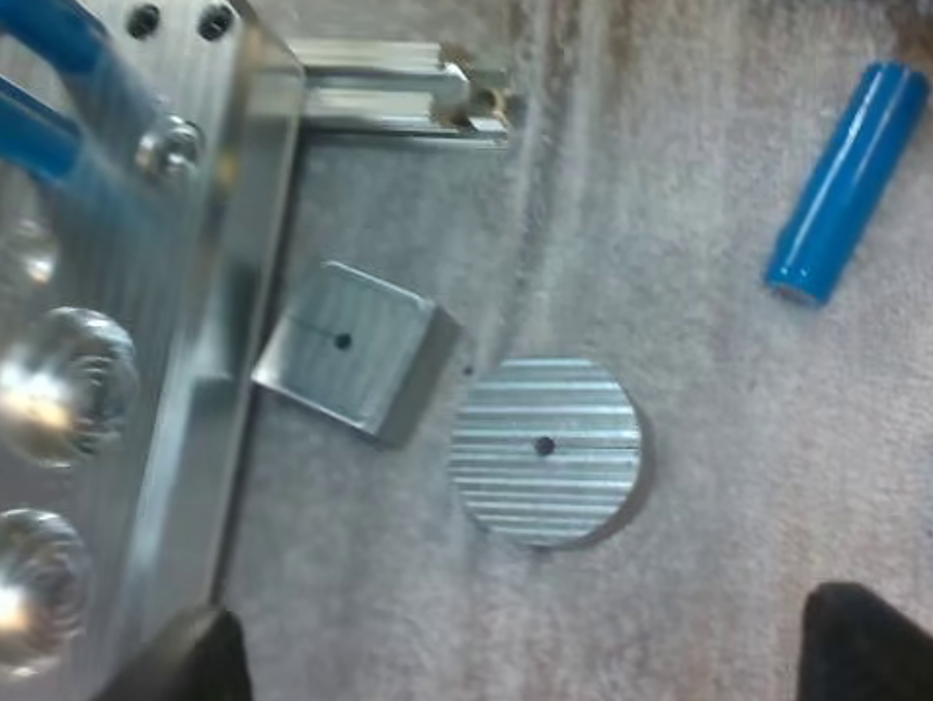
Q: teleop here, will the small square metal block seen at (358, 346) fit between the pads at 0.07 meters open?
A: Yes
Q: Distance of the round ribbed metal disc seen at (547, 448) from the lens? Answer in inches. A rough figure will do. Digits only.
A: 12
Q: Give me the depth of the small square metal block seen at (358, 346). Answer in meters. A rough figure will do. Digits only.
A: 0.32
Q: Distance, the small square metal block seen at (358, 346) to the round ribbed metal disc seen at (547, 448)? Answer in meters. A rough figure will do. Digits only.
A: 0.06
